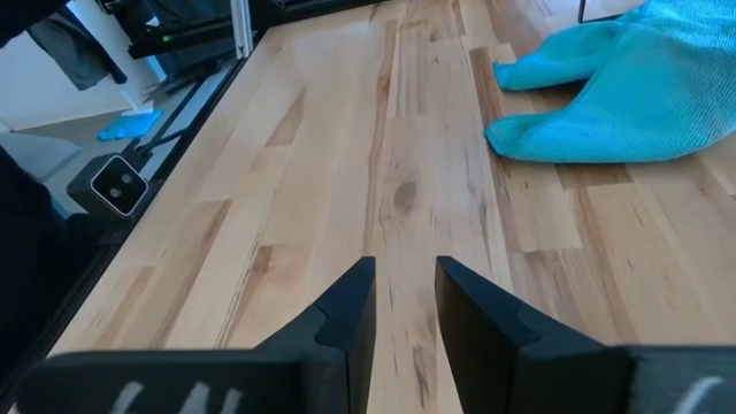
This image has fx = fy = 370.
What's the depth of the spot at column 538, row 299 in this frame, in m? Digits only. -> 0.206
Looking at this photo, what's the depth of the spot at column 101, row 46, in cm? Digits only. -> 225.0
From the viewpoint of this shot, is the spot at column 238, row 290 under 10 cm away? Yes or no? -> no
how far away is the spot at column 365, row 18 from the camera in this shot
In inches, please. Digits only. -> 21.9
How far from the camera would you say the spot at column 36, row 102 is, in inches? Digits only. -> 102.6
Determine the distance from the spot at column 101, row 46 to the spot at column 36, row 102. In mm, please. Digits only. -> 841
